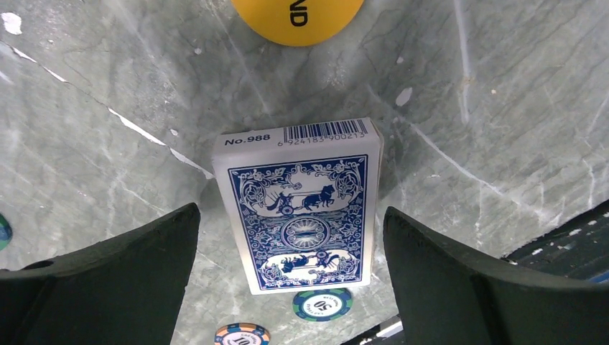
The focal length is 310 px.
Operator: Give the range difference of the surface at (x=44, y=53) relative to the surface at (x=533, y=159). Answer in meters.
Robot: -0.041
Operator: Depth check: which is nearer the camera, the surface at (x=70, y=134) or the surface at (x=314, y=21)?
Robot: surface at (x=314, y=21)
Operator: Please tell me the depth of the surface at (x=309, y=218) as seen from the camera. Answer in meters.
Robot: 0.137
